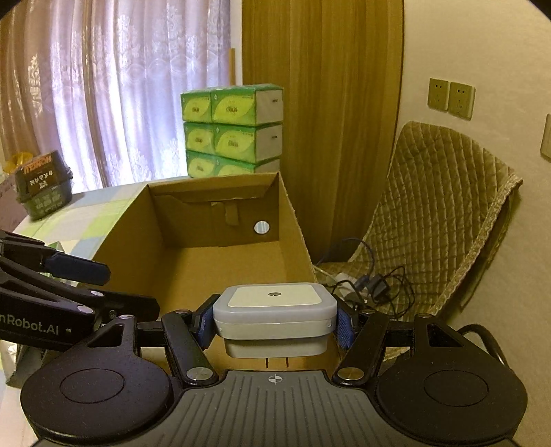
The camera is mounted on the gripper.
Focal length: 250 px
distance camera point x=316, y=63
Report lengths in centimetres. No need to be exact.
60
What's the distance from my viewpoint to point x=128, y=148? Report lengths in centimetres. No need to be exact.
136
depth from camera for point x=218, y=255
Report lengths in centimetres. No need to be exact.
43
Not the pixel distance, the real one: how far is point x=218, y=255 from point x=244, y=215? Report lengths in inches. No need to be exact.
3
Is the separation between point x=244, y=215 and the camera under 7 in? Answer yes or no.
no
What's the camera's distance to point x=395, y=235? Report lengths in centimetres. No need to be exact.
73
